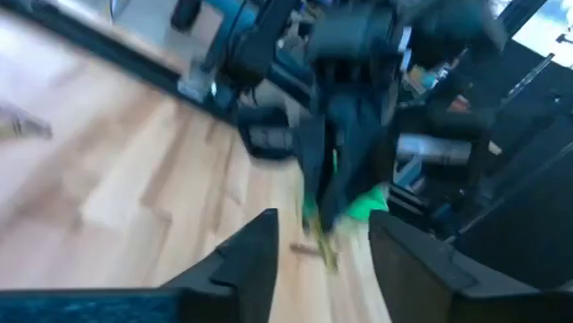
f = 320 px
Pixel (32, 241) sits 11.0 inches from the camera.
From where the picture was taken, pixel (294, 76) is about 36.5 inches away.
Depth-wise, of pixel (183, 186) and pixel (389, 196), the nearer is pixel (183, 186).
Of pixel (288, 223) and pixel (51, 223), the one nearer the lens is pixel (51, 223).
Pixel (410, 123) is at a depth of 8.7 inches.
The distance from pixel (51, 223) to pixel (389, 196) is 26.0 inches.
